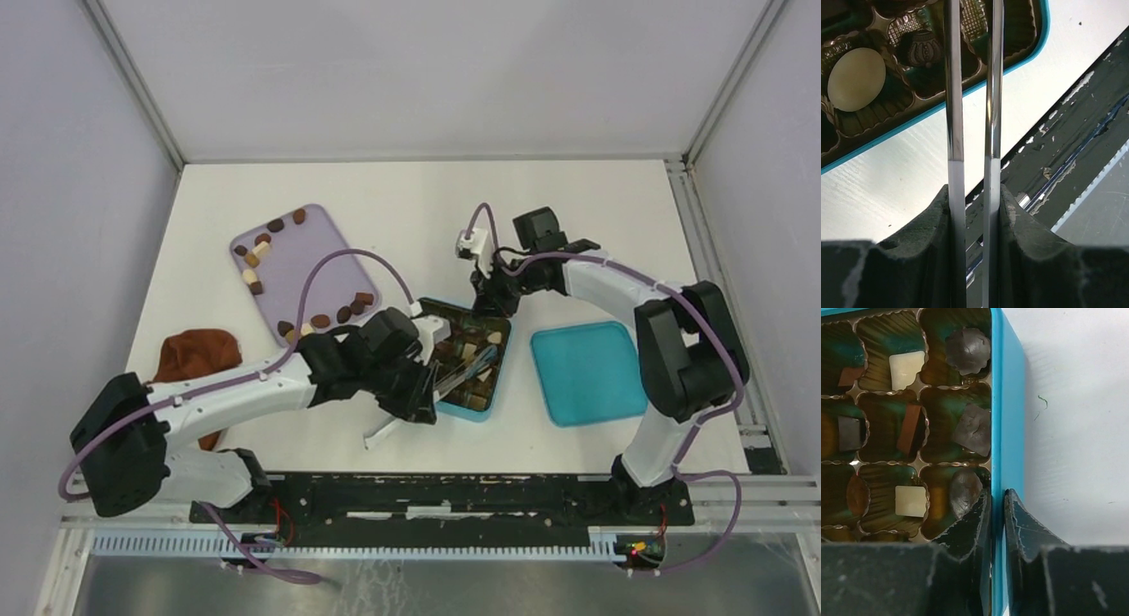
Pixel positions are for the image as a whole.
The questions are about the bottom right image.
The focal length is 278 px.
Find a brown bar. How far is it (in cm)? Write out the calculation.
Location: (910, 429)
Edges: (902, 451), (914, 405)
Size in the image = √((914 − 902)² + (451 − 405)²) = 48 px
Actual size ≈ 3.2 cm
Depth = focal length × actual size ÷ size in the image = 278 × 3.2 ÷ 48 = 18.5 cm
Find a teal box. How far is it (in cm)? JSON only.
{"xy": [1008, 404], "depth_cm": 14.6}
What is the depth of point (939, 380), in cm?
17.1
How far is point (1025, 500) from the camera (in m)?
0.206
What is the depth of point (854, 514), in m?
0.187
